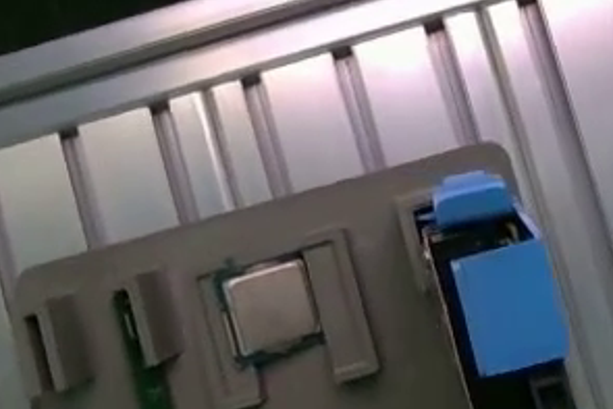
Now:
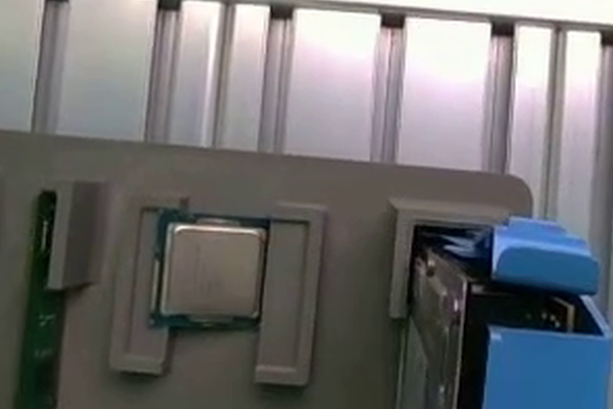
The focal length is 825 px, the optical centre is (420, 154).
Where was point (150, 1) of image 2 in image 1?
[143, 110]
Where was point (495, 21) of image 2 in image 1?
[425, 21]
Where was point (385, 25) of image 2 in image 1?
[338, 58]
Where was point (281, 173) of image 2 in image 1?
[296, 209]
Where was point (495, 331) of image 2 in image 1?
[455, 263]
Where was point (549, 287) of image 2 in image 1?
[489, 217]
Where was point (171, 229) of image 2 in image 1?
[226, 286]
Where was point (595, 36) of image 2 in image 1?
[511, 2]
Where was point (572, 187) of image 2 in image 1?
[538, 133]
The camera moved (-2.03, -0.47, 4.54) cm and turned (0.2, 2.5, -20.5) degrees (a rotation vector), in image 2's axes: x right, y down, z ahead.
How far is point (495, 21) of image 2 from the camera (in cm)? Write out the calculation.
Match in image 1: (425, 21)
Lens distortion: small
Without the rotation = (425, 21) rotated by (-0.2, -2.5, 20.5) degrees = (435, 28)
Parallax in x = 435 - 495 = -60 px
Pixels from centre = 435 - 420 = 15 px
Depth = (focal length × move right - pixels from centre × move ahead) / parallax = (825 × (-2.03) - 15 × 4.54) / (-60) = (-1674.75 - 68.1) / (-60) = -1742.85 / (-60) = 29.0 cm
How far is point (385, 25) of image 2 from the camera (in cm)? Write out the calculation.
Match in image 1: (338, 58)
Lens distortion: small
Without the rotation = (338, 58) rotated by (-0.2, -2.5, 20.5) degrees = (341, 31)
Parallax in x = 341 - 385 = -44 px
Pixels from centre = 341 - 420 = -79 px
Depth = (focal length × move right - pixels from centre × move ahead) / parallax = (825 × (-2.03) - (-79) × 4.54) / (-44) = (-1674.75 - (-358.66)) / (-44) = -1316.09 / (-44) = 29.9 cm
